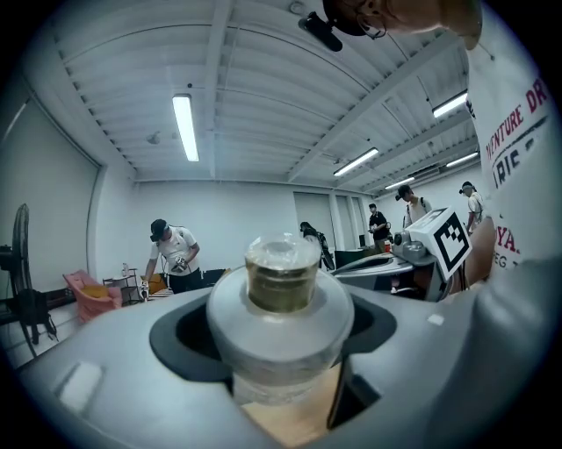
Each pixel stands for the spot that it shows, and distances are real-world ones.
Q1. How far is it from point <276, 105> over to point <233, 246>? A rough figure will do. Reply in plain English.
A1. In the real scene, point <276, 105> and point <233, 246> are separated by 9 feet, point to point.

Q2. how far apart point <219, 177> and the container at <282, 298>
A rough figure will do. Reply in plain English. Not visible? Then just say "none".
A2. Measured point to point, point <219, 177> and the container at <282, 298> are 11 feet apart.

